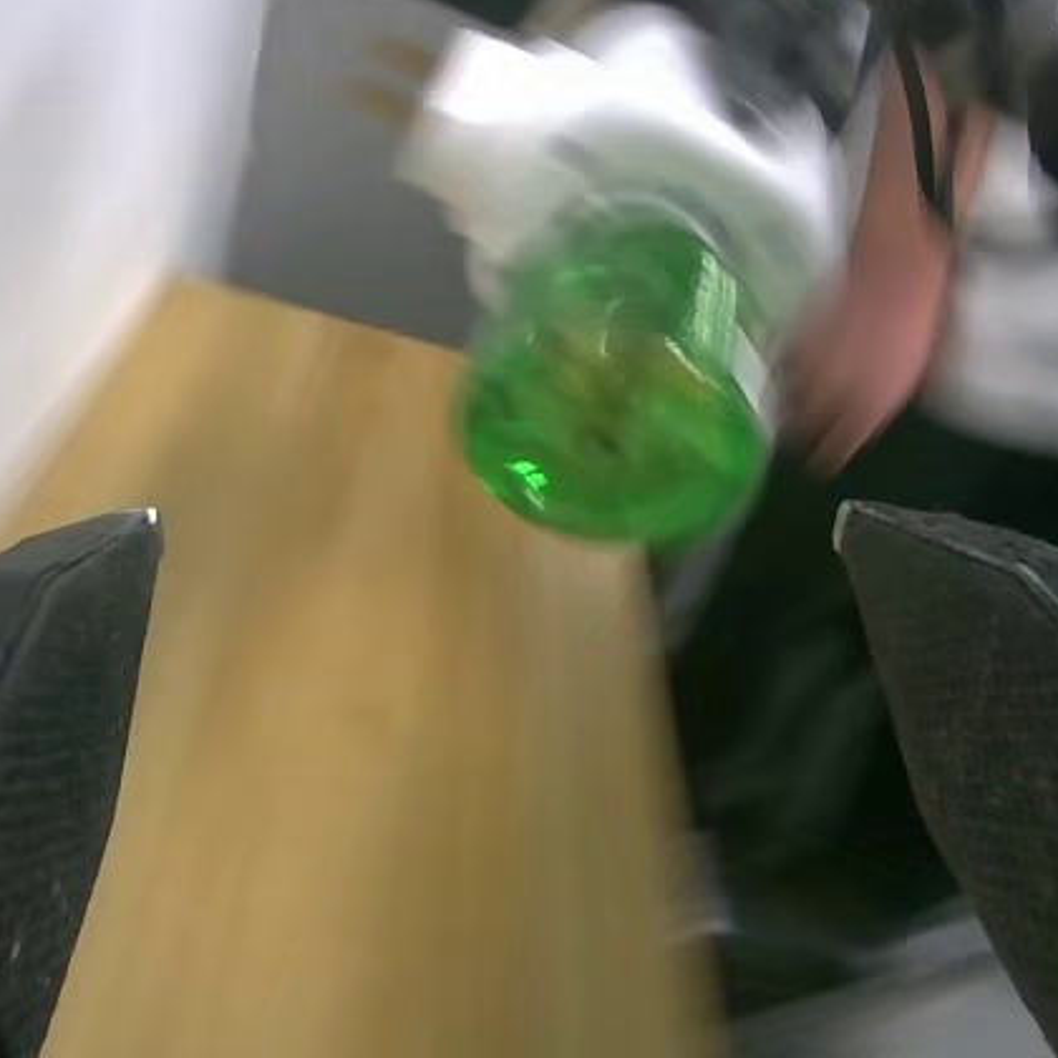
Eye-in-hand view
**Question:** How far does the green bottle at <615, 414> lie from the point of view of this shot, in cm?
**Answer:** 14

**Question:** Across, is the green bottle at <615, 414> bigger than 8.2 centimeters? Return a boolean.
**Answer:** False

